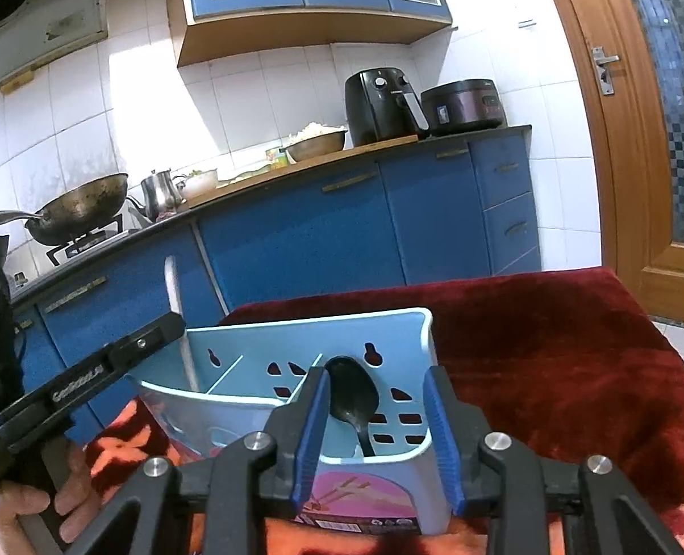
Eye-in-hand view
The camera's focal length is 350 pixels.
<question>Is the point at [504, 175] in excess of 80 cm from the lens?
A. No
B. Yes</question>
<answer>B. Yes</answer>
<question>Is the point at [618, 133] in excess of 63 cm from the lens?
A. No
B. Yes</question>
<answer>B. Yes</answer>
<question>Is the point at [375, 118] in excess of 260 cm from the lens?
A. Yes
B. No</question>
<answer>B. No</answer>
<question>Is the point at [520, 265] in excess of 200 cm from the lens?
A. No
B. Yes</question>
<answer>A. No</answer>
